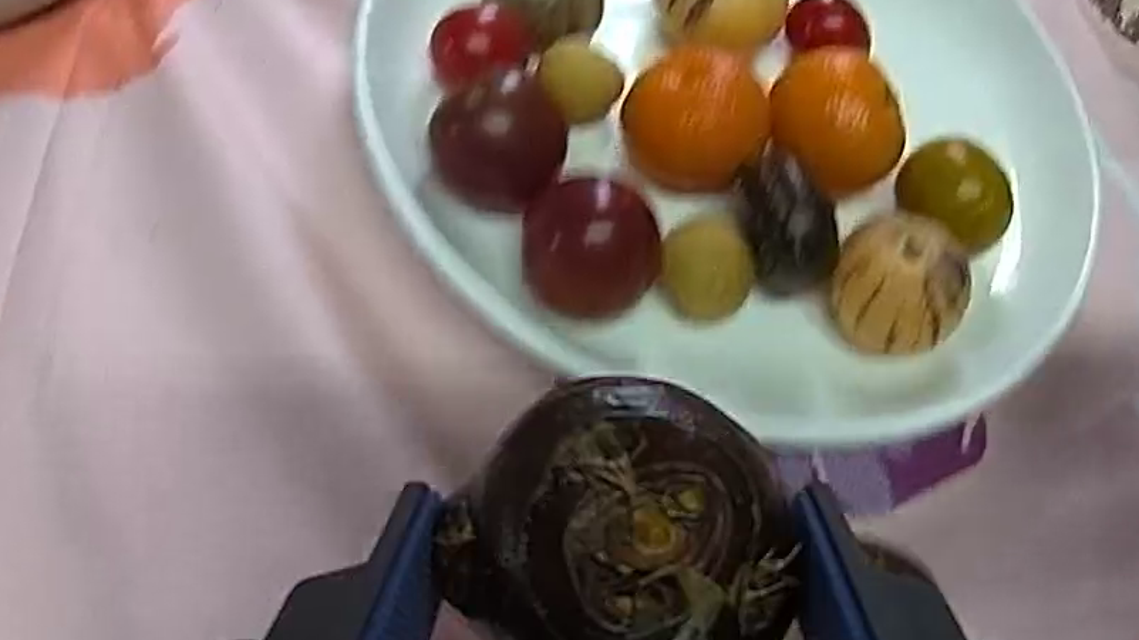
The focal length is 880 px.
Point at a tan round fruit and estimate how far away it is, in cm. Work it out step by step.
Pixel: (578, 71)
Opposite edges: (555, 41), (606, 112)
Apparent size = sqrt((606 - 555)**2 + (112 - 41)**2) = 87 px
Real size ~ 2.8 cm
Depth = focal length * real size / apparent size = 880 * 2.8 / 87 = 28.3 cm
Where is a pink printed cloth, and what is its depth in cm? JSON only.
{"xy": [16, 354], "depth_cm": 21.2}
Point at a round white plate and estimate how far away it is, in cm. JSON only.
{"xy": [971, 66], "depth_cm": 32.1}
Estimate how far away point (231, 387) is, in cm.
22.3
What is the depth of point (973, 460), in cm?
25.5
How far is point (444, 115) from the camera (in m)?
0.234
